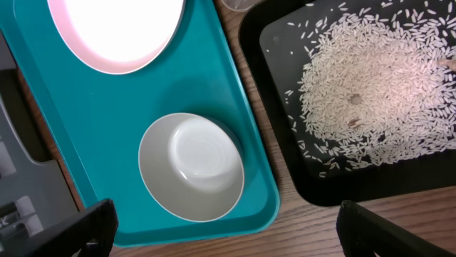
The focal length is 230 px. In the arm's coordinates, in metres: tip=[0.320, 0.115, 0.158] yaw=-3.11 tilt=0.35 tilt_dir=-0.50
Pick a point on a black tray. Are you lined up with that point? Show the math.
Black tray: at (425, 173)
Going straight down, the gripper lands at: (271, 127)
Offset right in the image ≈ 0.132 m
Offset up in the image ≈ -0.029 m
Image right, in the arm's axes = (cos(yaw), sin(yaw)) = (cos(-3.11), sin(-3.11)) = (-1.000, -0.032)
Image up, in the arm's axes = (-sin(yaw), cos(yaw)) = (0.032, -1.000)
Move = offset right × image right + offset up × image up = 0.132 × (-1.000, -0.032) + (-0.029) × (0.032, -1.000) = (-0.133, 0.025) m
Goal = tip + move = (0.320, 0.115) + (-0.133, 0.025) = (0.187, 0.140) m
Length of the move = √((-0.133)² + 0.025²) = 0.135 m
Lined up (within 0.02 m)? 0.135 ≥ 0.02, so no
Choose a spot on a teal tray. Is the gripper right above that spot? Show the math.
Teal tray: at (100, 107)
Going straight down, the gripper lands at: (271, 127)
Offset right in the image ≈ -0.237 m
Offset up in the image ≈ 0.003 m
Image right, in the arm's axes = (cos(yaw), sin(yaw)) = (cos(-3.11), sin(-3.11)) = (-1.000, -0.032)
Image up, in the arm's axes = (-sin(yaw), cos(yaw)) = (0.032, -1.000)
Move = offset right × image right + offset up × image up = -0.237 × (-1.000, -0.032) + 0.003 × (0.032, -1.000) = (0.237, 0.005) m
Goal = tip + move = (0.320, 0.115) + (0.237, 0.005) = (0.557, 0.120) m
Length of the move = √(0.237² + 0.005²) = 0.237 m
Lined up (within 0.02 m)? 0.237 ≥ 0.02, so no
